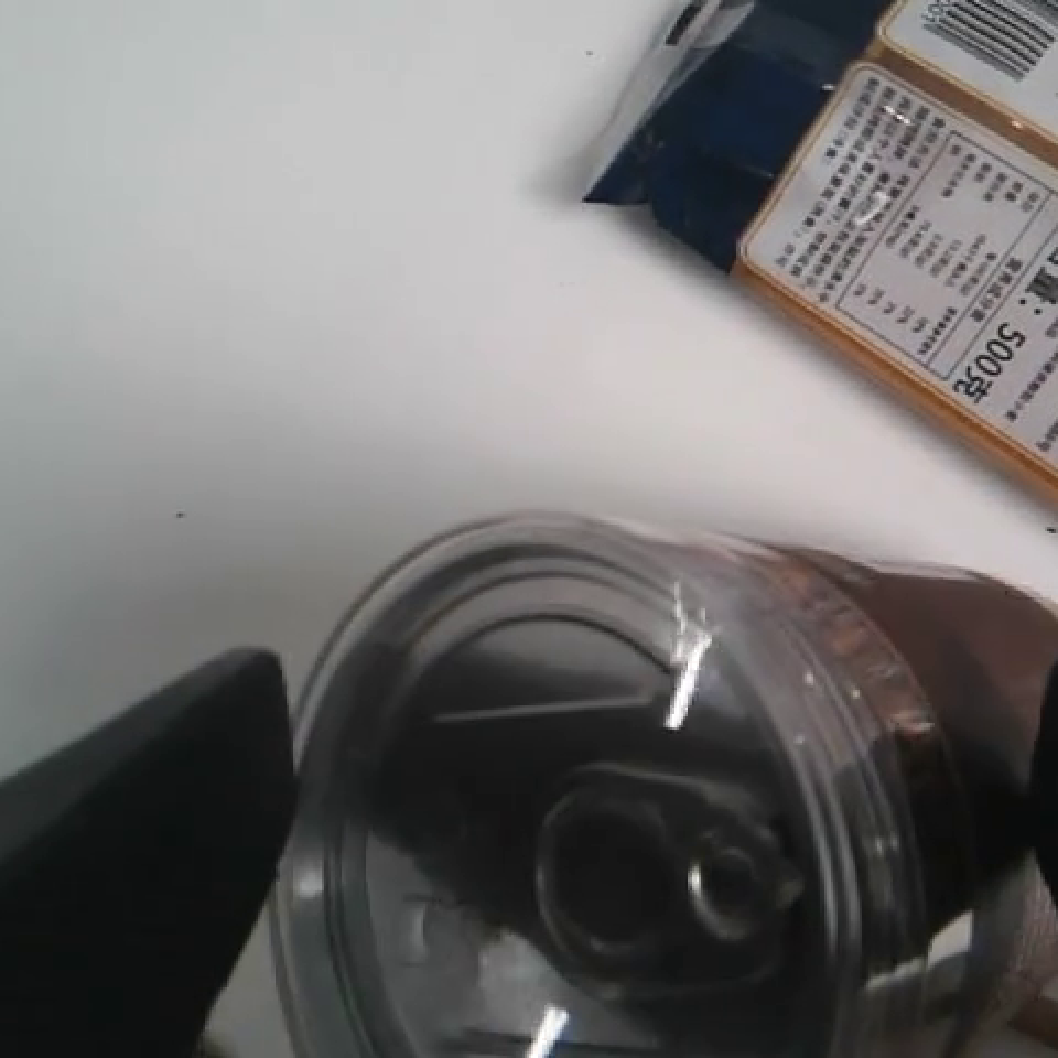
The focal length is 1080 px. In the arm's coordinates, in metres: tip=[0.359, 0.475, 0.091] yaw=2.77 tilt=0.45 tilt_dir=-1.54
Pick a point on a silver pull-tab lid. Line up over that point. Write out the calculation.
Silver pull-tab lid: pixel (611, 862)
Spot straight below the gripper: (664, 790)
Offset right in the picture ≈ -0.002 m
Offset up in the picture ≈ -0.004 m
Picture right, in the arm's axes = (cos(yaw), sin(yaw)) = (cos(2.77), sin(2.77)) = (-0.932, 0.363)
Picture up, in the arm's axes = (-sin(yaw), cos(yaw)) = (-0.363, -0.932)
Move = offset right × picture right + offset up × picture up = -0.002 × (-0.932, 0.363) + (-0.004) × (-0.363, -0.932) = (0.003, 0.003) m
Target = tip + move = (0.359, 0.475) + (0.003, 0.003) = (0.362, 0.478) m
Length of the move = √(0.003² + 0.003²) = 0.004 m
Lined up before the move (within 0.02 m)? 0.004 < 0.02, so yes
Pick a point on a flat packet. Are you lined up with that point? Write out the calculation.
Flat packet: pixel (1050, 289)
Spot straight below the gripper: (664, 790)
Offset right in the picture ≈ 0.057 m
Offset up in the picture ≈ 0.076 m
Picture right, in the arm's axes = (cos(yaw), sin(yaw)) = (cos(2.77), sin(2.77)) = (-0.932, 0.363)
Picture up, in the arm's axes = (-sin(yaw), cos(yaw)) = (-0.363, -0.932)
Move = offset right × picture right + offset up × picture up = 0.057 × (-0.932, 0.363) + 0.076 × (-0.363, -0.932) = (-0.081, -0.050) m
Target = tip + move = (0.359, 0.475) + (-0.081, -0.050) = (0.278, 0.425) m
Length of the move = √((-0.081)² + (-0.050)²) = 0.095 m
Lined up (within 0.02 m)? 0.095 ≥ 0.02, so no
